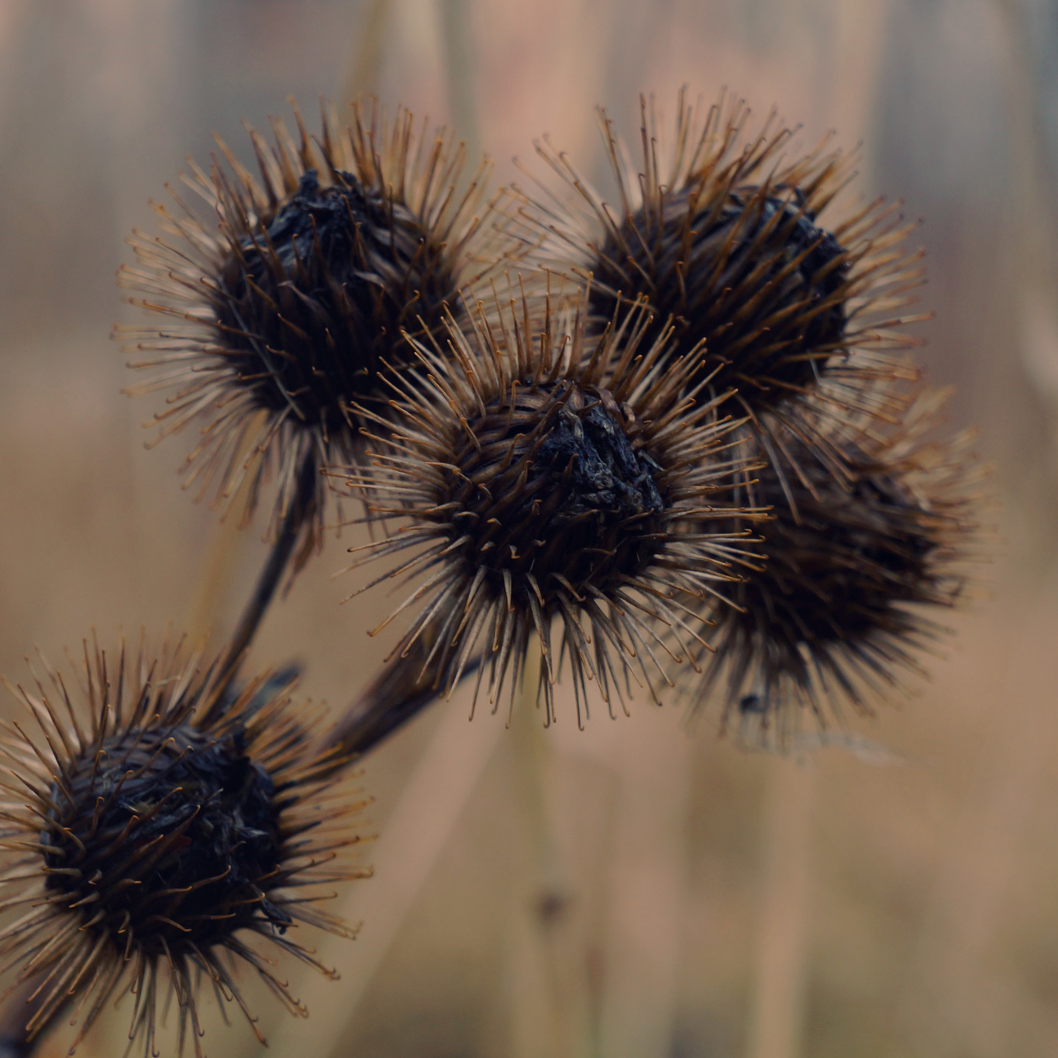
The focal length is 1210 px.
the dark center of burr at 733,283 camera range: 3 in.
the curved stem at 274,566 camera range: 3 in.
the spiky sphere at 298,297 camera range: 3 in.
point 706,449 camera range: 3 in.
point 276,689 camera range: 3 in.
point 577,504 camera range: 3 in.
